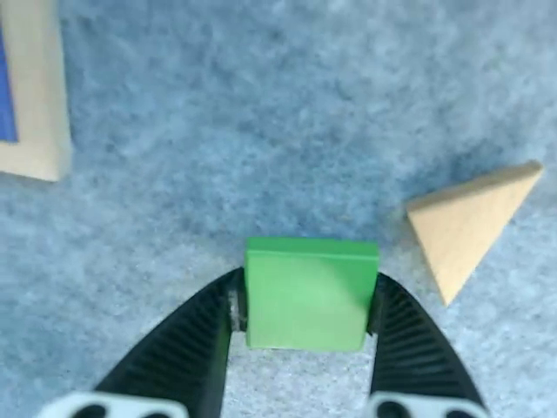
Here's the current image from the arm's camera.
If you trim the photo inward from its right edge, which gets cut off first, the green square or the plain wooden triangle?
the plain wooden triangle

Which side of the green square, left or right in the camera view, faces away from the plain wooden triangle?
left

Suppose the tray @ (35, 131) gets nudged to the left in the picture; would it end up more centred?
no

